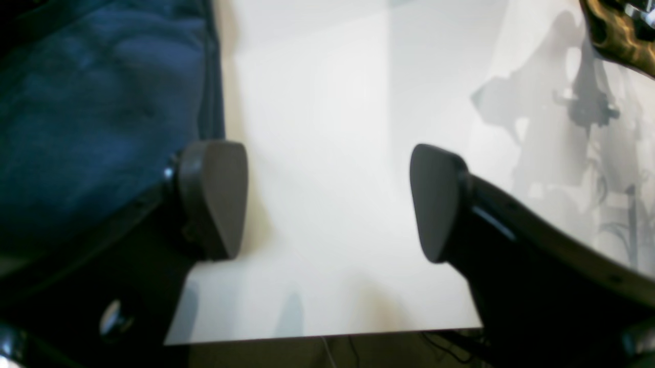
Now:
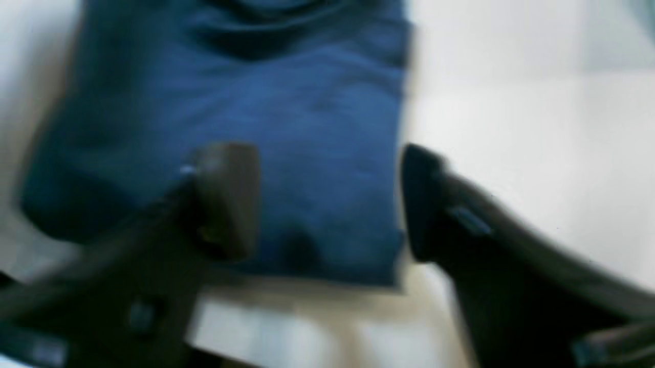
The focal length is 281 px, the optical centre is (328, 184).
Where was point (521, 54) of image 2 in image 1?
out of view
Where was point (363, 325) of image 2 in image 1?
[225, 275]
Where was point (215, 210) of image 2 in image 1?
on the gripper
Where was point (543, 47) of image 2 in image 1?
out of view
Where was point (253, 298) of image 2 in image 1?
hidden
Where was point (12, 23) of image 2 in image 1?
out of view
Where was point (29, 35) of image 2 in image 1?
out of view
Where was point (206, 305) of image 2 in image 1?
hidden
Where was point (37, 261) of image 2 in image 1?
out of view
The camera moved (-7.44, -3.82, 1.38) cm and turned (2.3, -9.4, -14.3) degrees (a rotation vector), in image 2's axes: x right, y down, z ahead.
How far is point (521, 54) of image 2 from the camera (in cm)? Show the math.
In image 1: out of view, so can't triangulate
Depth ≈ 23.6 cm
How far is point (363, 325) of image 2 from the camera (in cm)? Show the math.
In image 1: (225, 275)
Lens distortion: small
With the camera's turn undone = (225, 275) rotated by (-2.3, 9.4, 14.3) degrees = (254, 261)
Parallax in x = 254 - 363 = -109 px
Pixels from centre = 254 - 328 = -74 px
Depth = (focal length × move right - pixels from centre × move ahead) / parallax = (281 × (-7.44) - (-74) × 1.38) / (-109) = (-2090.64 - (-102.12)) / (-109) = -1988.52 / (-109) = 18.2 cm
